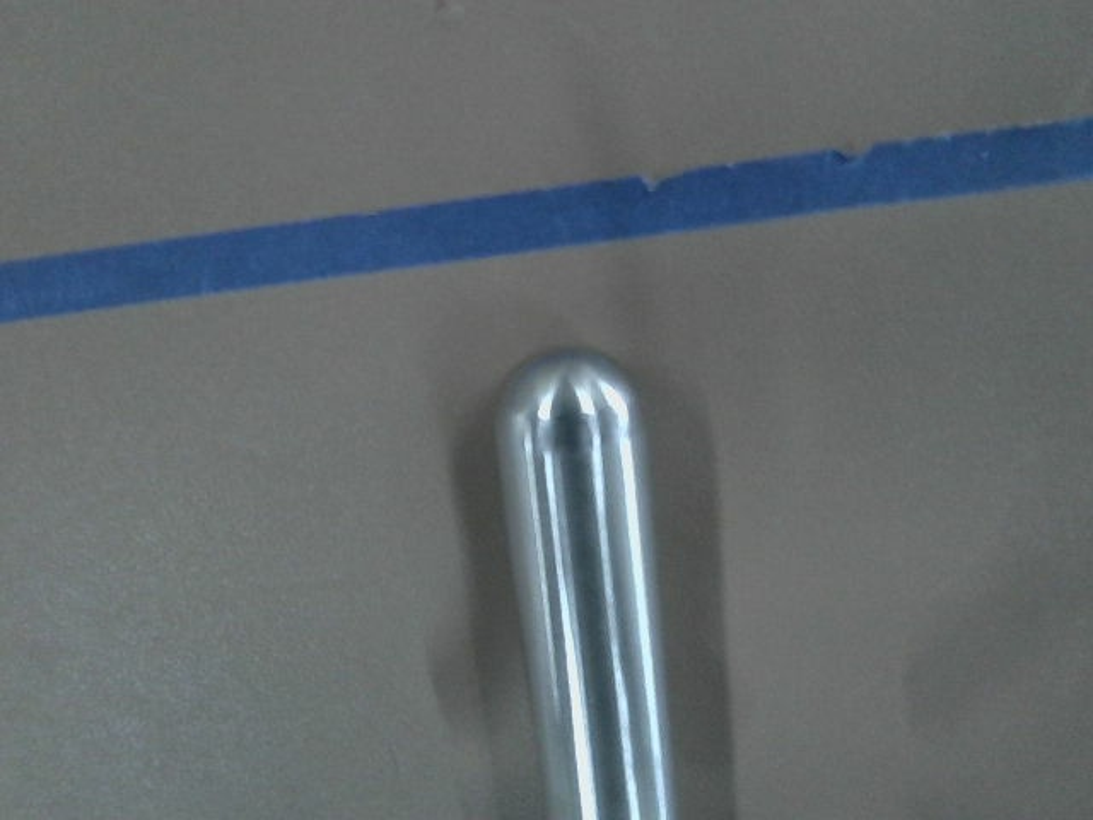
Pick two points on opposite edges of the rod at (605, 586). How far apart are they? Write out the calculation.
Actual size: about 2.4 cm
Edge pixels: (518, 594), (654, 582)
Apparent size = sqrt((654 - 518)^2 + (594 - 582)^2) = 137 px
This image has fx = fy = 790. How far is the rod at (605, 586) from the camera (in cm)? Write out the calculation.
Distance from the camera = focal length * actual size / apparent size = 790 * 2.4 / 137 = 13.8 cm
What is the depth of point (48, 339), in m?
0.136
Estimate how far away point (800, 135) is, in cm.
12.6
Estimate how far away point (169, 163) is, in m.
0.127
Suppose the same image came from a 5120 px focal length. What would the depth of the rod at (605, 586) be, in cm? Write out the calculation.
Distance from the camera = focal length * actual size / apparent size = 5120 * 2.4 / 137 = 89.7 cm
